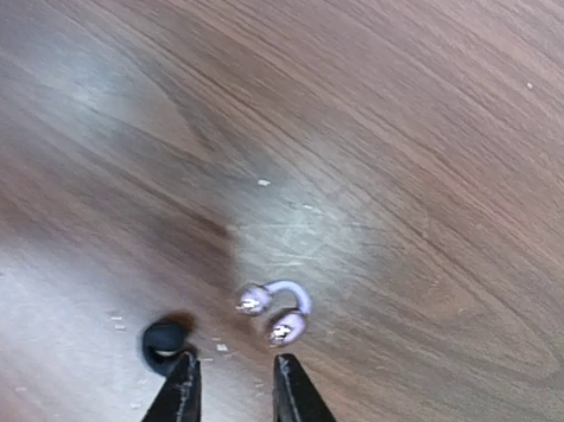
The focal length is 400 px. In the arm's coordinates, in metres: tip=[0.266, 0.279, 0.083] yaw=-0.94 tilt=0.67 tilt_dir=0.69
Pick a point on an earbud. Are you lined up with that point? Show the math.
Earbud: at (286, 327)
Where the gripper would land, going straight down: (245, 328)
Gap right in the picture ≈ 0.018 m
Gap up in the picture ≈ -0.001 m
Picture right, in the arm's axes = (cos(yaw), sin(yaw)) = (cos(-0.94), sin(-0.94)) = (0.590, -0.808)
Picture up, in the arm's axes = (-sin(yaw), cos(yaw)) = (0.808, 0.590)
Move = gap right × picture right + gap up × picture up = 0.018 × (0.590, -0.808) + (-0.001) × (0.808, 0.590) = (0.010, -0.015) m
Target = tip + move = (0.266, 0.279) + (0.010, -0.015) = (0.276, 0.264) m
Distance to move = √(0.010² + (-0.015)²) = 0.018 m
Lined up (within 0.02 m)? 0.018 < 0.02, so yes
